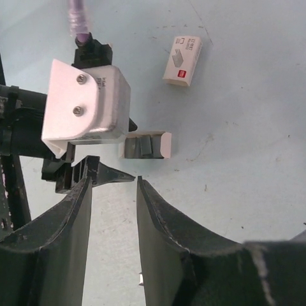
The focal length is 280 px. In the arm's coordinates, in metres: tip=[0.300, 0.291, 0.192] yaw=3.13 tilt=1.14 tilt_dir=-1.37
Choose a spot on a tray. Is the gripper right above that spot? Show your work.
Tray: pixel (147, 145)
Spot straight below the gripper: (180, 197)
Offset right in the image ≈ -0.035 m
Offset up in the image ≈ 0.061 m
Image right, in the arm's axes = (cos(yaw), sin(yaw)) = (cos(3.13), sin(3.13)) = (-1.000, 0.012)
Image up, in the arm's axes = (-sin(yaw), cos(yaw)) = (-0.012, -1.000)
Move = offset right * image right + offset up * image up = -0.035 * (-1.000, 0.012) + 0.061 * (-0.012, -1.000) = (0.034, -0.061) m
Goal = tip + move = (0.300, 0.291) + (0.034, -0.061) = (0.334, 0.230) m
Distance to move = sqrt(0.034^2 + (-0.061)^2) = 0.070 m
Lined up (within 0.02 m)? 0.070 >= 0.02, so no
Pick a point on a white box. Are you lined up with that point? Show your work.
White box: pixel (181, 60)
Spot straight below the gripper: (180, 197)
Offset right in the image ≈ 0.012 m
Offset up in the image ≈ 0.154 m
Image right, in the arm's axes = (cos(yaw), sin(yaw)) = (cos(3.13), sin(3.13)) = (-1.000, 0.012)
Image up, in the arm's axes = (-sin(yaw), cos(yaw)) = (-0.012, -1.000)
Move = offset right * image right + offset up * image up = 0.012 * (-1.000, 0.012) + 0.154 * (-0.012, -1.000) = (-0.014, -0.154) m
Goal = tip + move = (0.300, 0.291) + (-0.014, -0.154) = (0.286, 0.137) m
Distance to move = sqrt((-0.014)^2 + (-0.154)^2) = 0.155 m
Lined up (within 0.02 m)? 0.155 >= 0.02, so no
